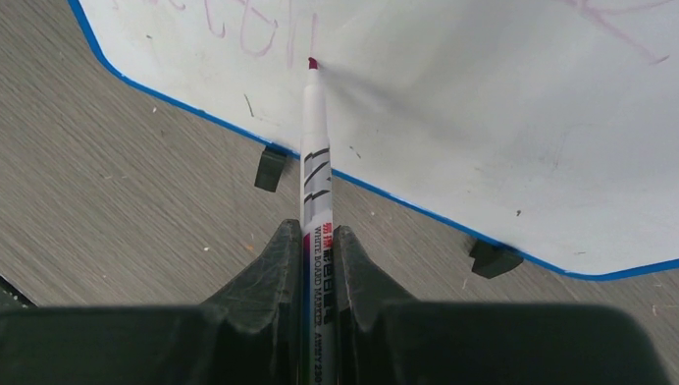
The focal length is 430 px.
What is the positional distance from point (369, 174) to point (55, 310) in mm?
197

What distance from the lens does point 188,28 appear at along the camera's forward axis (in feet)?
0.557

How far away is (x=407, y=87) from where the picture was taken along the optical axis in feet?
0.512

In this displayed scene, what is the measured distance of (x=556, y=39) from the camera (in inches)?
4.61

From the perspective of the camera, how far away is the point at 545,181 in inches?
6.95

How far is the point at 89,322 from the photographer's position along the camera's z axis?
3.4 cm

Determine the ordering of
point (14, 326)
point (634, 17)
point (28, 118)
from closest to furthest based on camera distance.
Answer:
point (14, 326), point (634, 17), point (28, 118)

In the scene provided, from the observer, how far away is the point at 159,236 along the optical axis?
0.280 m

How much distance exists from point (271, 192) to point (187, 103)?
67 mm

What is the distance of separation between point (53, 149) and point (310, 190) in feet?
0.722

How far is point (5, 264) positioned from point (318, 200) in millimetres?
283

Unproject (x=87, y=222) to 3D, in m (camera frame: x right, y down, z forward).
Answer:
(-0.169, 0.020, 0.279)

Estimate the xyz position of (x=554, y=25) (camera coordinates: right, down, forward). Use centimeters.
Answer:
(5.8, -4.5, 11.3)

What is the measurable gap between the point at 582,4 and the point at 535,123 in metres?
0.049

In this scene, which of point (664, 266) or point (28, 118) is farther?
point (28, 118)

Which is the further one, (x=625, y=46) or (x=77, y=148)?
(x=77, y=148)

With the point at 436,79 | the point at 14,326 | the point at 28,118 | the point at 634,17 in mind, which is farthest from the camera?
the point at 28,118

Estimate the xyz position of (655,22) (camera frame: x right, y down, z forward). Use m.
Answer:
(0.077, -0.042, 0.103)

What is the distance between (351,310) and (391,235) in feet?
0.659

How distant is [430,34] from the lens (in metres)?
0.131

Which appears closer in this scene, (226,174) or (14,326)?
(14,326)

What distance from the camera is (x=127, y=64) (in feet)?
0.691

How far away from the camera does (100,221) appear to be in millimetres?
279
